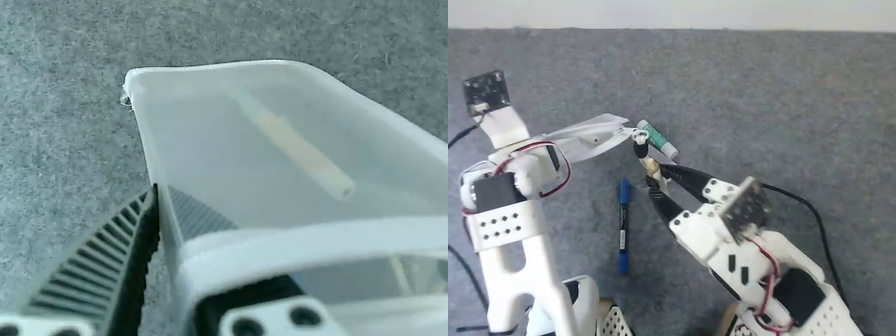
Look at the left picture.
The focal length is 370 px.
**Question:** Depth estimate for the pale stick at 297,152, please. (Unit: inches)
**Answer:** 7.5 inches

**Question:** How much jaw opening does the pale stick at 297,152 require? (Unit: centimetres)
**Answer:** 1.3 centimetres

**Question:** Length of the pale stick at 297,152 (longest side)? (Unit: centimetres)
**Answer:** 7.9 centimetres

